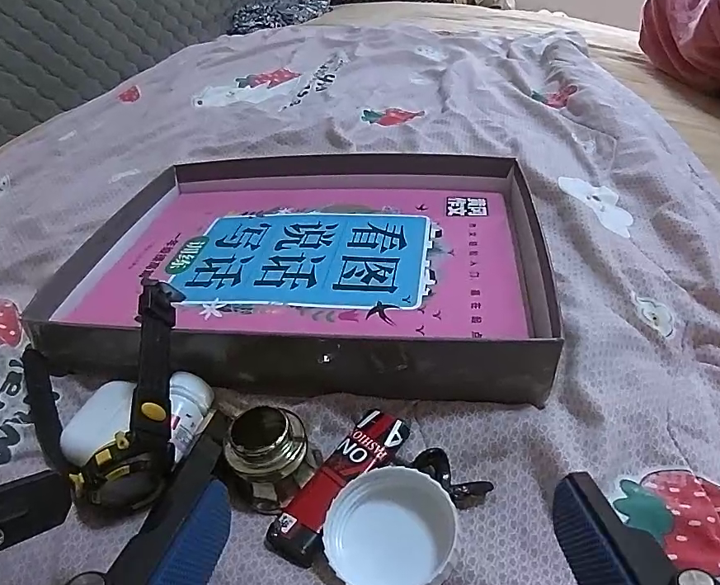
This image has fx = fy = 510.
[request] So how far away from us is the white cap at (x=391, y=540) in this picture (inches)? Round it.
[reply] Approx. 7 in
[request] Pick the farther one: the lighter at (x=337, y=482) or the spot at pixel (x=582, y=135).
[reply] The spot at pixel (x=582, y=135)
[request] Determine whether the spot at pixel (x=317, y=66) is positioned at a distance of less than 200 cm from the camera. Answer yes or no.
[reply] Yes
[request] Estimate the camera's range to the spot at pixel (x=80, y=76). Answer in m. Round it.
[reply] Approx. 0.84 m
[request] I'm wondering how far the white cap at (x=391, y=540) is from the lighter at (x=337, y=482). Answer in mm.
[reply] Approx. 36 mm
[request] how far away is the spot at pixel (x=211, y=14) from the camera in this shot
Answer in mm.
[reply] Approx. 1241 mm
